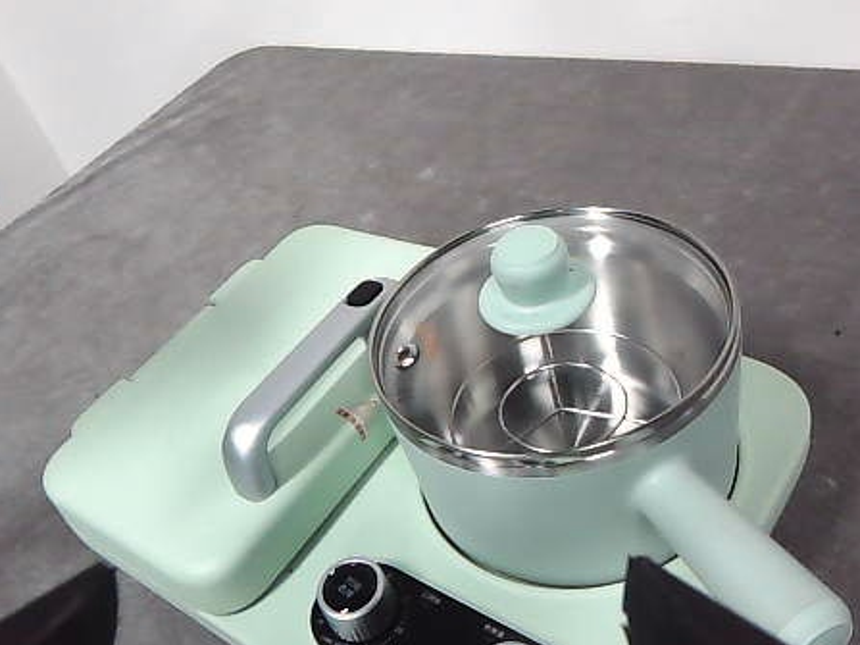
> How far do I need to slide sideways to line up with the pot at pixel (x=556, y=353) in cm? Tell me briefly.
9 centimeters right or so.
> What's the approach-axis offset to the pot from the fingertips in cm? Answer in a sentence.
The pot is 28 centimeters ahead.
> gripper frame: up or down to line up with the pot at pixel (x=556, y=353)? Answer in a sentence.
Move down.
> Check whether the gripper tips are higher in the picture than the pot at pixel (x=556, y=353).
No.
